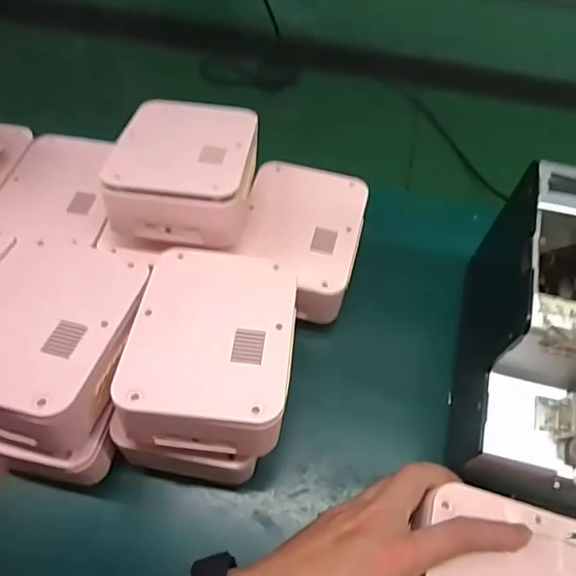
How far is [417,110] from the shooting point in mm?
594

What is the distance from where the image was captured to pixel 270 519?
0.372m

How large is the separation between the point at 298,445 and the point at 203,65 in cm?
45.3

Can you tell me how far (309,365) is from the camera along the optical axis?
1.367ft

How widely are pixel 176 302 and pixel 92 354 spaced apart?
60mm

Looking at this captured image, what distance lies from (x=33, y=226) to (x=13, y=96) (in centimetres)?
15.2

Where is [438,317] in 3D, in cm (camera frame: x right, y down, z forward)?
(12.6, 2.4, 43.9)

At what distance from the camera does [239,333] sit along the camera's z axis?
1.070 ft

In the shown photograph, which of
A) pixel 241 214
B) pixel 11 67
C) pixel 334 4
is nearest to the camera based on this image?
pixel 241 214

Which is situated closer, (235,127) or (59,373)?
(59,373)

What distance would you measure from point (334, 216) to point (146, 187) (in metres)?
0.155

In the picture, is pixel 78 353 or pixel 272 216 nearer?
pixel 78 353

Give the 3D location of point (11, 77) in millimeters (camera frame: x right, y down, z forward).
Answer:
(-250, -191, 477)

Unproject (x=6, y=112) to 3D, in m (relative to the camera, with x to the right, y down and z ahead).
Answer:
(-0.244, -0.152, 0.457)

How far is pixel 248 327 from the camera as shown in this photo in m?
0.328

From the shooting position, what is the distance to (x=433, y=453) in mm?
392

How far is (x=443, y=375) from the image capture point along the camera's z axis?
16.42 inches

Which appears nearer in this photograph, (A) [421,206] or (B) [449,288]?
(B) [449,288]

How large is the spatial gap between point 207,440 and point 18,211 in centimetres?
24.5

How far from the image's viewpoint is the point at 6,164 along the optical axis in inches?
17.68

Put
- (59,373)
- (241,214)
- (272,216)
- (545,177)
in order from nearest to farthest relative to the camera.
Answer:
1. (59,373)
2. (545,177)
3. (241,214)
4. (272,216)

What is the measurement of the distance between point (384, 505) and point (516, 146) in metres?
0.568

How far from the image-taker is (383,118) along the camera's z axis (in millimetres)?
610
